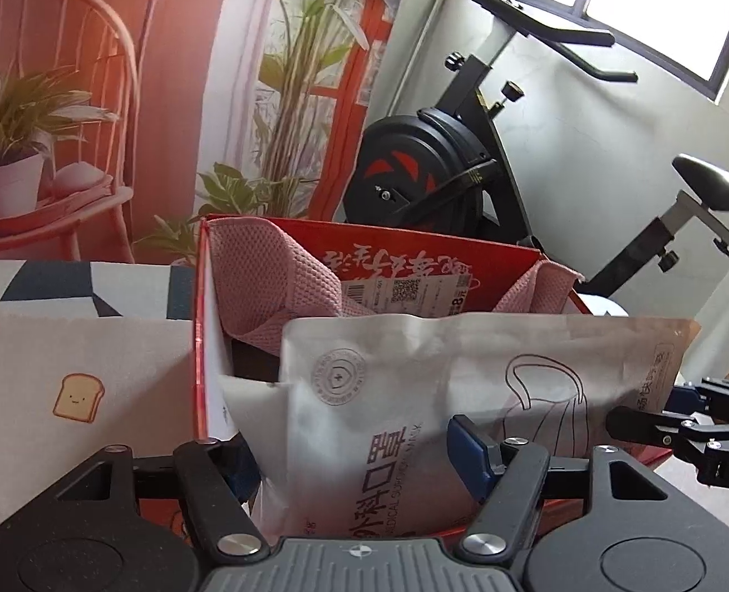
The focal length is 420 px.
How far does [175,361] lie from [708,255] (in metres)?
1.229

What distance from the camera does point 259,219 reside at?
265 mm

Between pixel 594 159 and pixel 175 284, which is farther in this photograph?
pixel 594 159

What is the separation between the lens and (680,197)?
0.666 metres

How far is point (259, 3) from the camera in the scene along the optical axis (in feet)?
1.668

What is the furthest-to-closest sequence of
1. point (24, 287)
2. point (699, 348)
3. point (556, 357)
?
point (699, 348)
point (24, 287)
point (556, 357)

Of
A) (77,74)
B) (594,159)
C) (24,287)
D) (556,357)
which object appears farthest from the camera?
(594,159)

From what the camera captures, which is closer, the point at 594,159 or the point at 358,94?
the point at 358,94

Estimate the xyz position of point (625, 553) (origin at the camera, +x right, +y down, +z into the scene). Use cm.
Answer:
(4.3, 4.1, 4.8)

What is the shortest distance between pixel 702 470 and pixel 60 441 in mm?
396

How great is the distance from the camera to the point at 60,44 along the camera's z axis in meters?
0.343

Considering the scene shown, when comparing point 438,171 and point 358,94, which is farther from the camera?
point 438,171

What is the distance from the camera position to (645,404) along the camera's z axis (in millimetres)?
198

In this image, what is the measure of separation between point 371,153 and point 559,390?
110.1cm

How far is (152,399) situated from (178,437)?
4.0 centimetres

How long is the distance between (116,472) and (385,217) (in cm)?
115.3

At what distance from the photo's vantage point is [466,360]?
16.1cm

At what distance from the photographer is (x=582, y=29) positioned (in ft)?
1.778

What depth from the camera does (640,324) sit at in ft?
0.613

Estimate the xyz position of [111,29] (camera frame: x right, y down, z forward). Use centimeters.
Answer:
(-32.7, -35.6, 38.4)

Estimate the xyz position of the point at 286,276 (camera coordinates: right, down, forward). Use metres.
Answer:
(-0.051, -0.013, 0.266)

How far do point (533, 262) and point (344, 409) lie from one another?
12.02 inches

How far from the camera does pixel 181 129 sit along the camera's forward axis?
57.5 cm
